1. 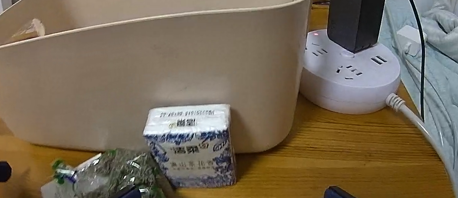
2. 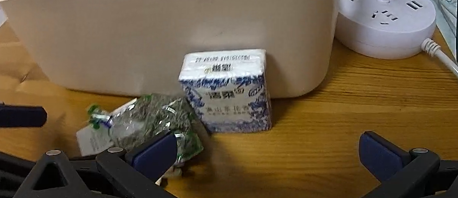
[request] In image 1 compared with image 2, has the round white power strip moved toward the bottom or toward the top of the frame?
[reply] toward the bottom
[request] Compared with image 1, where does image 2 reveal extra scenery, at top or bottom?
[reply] bottom
